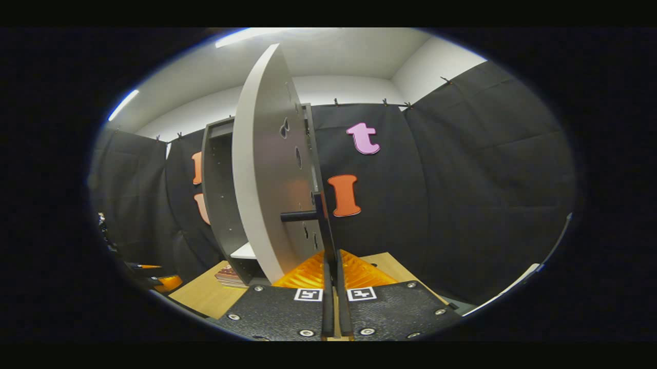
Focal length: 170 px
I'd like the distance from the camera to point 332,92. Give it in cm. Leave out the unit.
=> 167.5
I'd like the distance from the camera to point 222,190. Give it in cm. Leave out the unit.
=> 58.7
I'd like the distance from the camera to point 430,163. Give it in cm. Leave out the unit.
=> 95.4
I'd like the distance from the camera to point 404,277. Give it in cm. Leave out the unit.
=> 60.7
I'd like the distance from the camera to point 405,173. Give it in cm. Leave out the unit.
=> 102.8
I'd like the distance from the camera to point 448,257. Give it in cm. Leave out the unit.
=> 80.3
